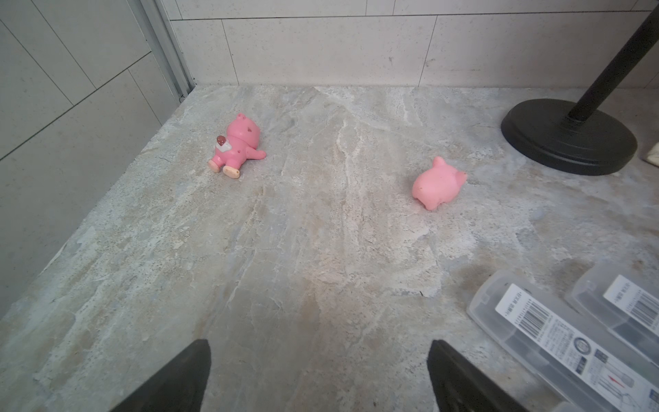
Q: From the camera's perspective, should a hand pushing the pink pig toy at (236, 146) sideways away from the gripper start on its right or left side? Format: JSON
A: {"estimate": "right"}
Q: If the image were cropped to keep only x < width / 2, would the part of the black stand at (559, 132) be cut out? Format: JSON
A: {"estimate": "yes"}
